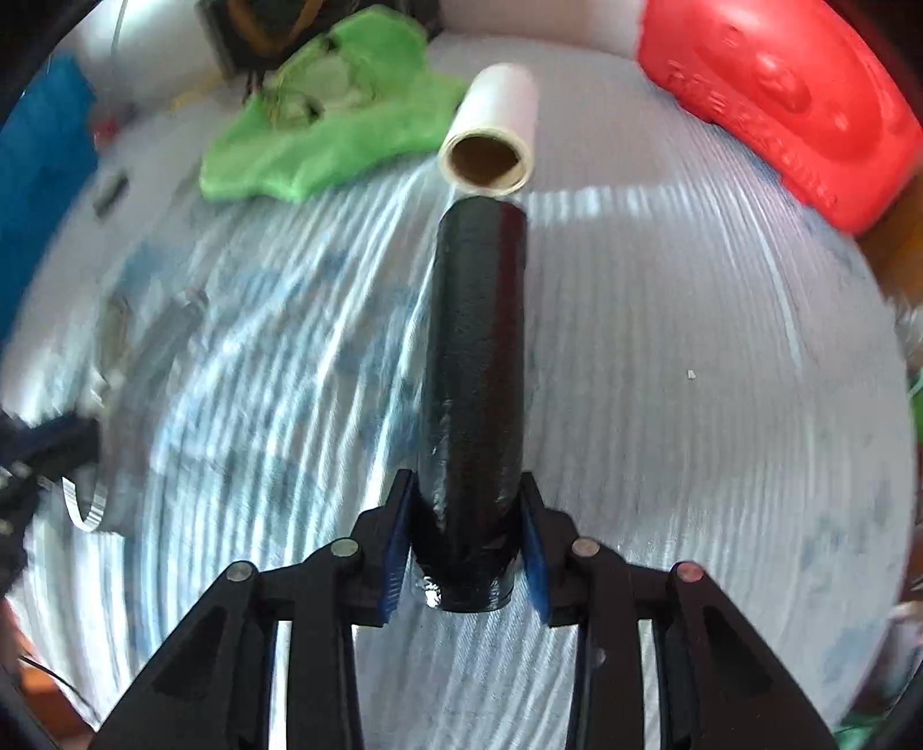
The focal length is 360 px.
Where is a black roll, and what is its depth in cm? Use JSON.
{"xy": [479, 358], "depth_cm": 10.0}
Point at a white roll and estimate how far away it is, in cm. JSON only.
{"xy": [496, 116], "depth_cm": 12.6}
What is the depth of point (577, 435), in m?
0.128
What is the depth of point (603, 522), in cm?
11.8
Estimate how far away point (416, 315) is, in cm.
14.5
